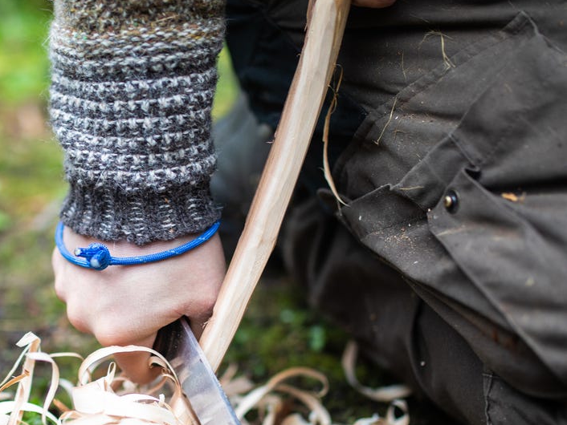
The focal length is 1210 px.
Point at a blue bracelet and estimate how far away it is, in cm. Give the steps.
Position in the image: (106, 259)
Endpoints: (63, 256), (214, 235)
Span in the image = sqrt((214 - 63)**2 + (256 - 235)**2) = 152 px
Actual span ~ 7.0 cm
Distance from the camera = focal length * actual span / span in the image = 1210 * 7.0 / 152 = 55.7 cm
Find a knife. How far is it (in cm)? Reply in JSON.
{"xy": [215, 419], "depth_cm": 53.0}
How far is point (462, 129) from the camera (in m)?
0.513
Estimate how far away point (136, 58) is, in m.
0.531
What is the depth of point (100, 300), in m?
0.565
